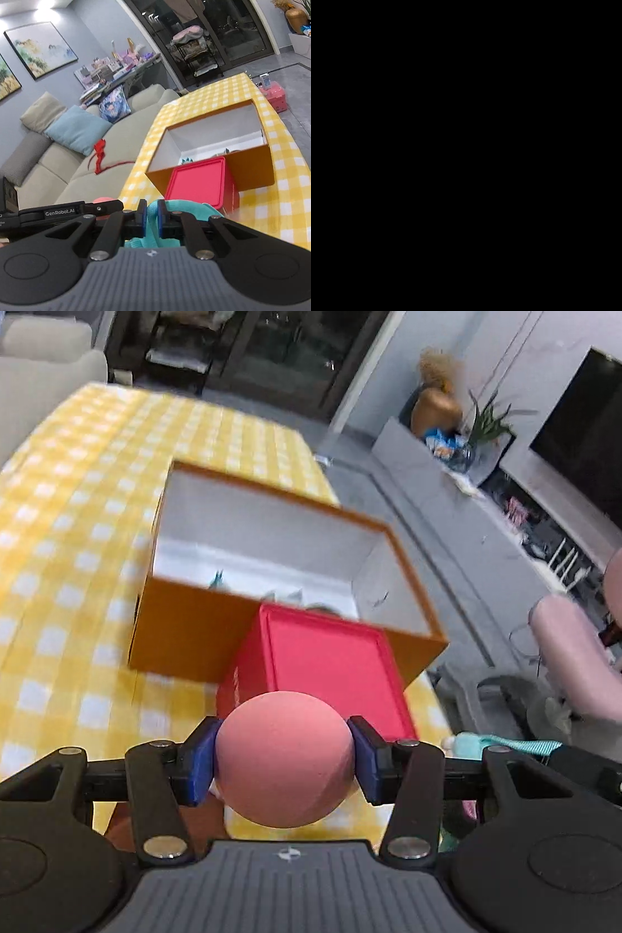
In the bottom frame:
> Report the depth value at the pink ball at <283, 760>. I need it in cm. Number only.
11.5
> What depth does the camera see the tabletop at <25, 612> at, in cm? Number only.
34.0
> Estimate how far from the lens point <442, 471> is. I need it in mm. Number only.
2129
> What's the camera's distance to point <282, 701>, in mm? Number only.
127
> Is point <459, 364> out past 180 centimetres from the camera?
Yes
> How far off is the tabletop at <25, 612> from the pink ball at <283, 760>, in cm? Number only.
35.6
